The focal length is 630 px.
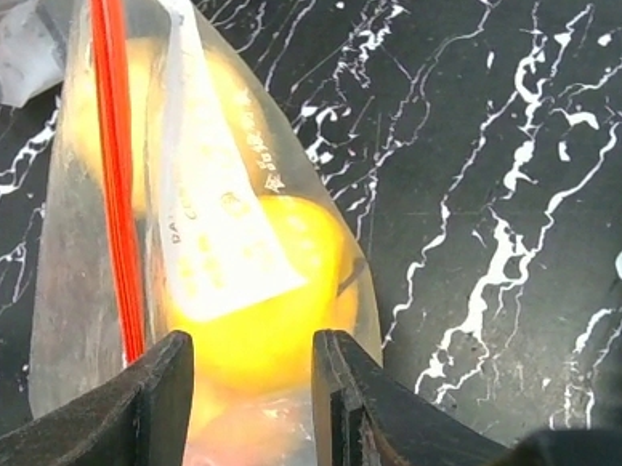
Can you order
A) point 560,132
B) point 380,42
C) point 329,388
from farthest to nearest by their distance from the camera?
point 380,42
point 560,132
point 329,388

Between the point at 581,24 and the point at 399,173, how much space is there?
0.419ft

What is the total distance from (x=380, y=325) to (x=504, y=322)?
0.063m

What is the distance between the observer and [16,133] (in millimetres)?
449

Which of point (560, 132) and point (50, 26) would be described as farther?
point (50, 26)

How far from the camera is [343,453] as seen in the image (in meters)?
0.102

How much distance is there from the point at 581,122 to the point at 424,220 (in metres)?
0.096

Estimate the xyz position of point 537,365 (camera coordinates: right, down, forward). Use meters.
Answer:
(0.111, 0.065, 0.309)

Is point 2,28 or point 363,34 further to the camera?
point 2,28

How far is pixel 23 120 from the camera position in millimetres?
451

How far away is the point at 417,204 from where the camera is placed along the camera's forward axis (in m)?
0.351

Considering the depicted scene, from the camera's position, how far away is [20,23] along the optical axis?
0.437 metres

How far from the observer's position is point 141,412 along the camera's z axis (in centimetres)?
9.5

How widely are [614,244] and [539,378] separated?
7.7cm

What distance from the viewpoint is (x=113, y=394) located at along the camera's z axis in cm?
9.6

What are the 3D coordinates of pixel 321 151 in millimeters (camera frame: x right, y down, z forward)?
(6, -48, 378)

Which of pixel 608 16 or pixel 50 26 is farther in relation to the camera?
pixel 50 26

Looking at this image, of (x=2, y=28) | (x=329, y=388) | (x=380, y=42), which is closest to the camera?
(x=329, y=388)

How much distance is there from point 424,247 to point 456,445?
271 millimetres

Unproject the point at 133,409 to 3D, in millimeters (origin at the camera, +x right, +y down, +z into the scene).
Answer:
(-27, 27, 93)

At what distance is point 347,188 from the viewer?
1.199 feet

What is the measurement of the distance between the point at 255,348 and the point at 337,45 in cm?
23.2

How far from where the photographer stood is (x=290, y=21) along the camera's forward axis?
41.2 cm
